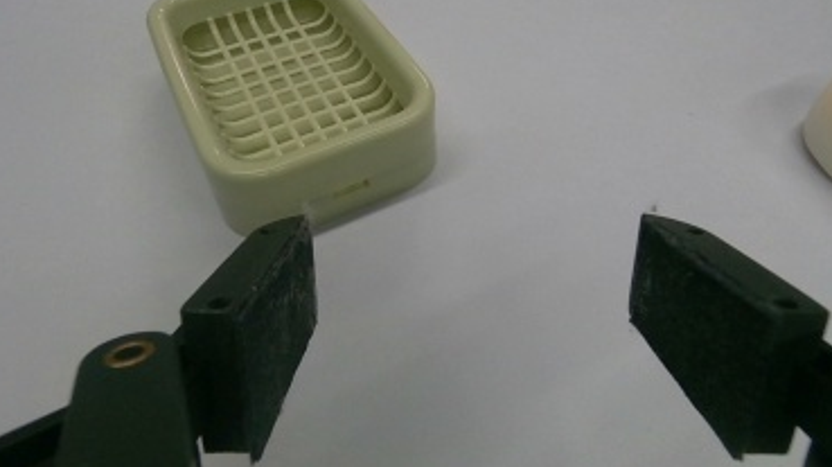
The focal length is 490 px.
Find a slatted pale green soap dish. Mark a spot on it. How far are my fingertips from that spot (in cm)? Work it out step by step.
Where the fingertips would meet: at (463, 251), depth ~ 11.4 cm
Slatted pale green soap dish: at (303, 91), depth ~ 20.0 cm
Forward = object depth - fingertip depth = 20.0 - 11.4 = 8.6 cm
Right of the fingertips ~ -5.8 cm
Down from the fingertips ~ -6.0 cm
Distance = sqrt(forward**2 + right**2 + down**2) = sqrt(8.6**2 + (-5.8)**2 + (-6.0)**2) = 12.0 cm
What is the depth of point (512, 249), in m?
0.175
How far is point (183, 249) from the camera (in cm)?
17.2
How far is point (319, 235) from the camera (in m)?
0.177
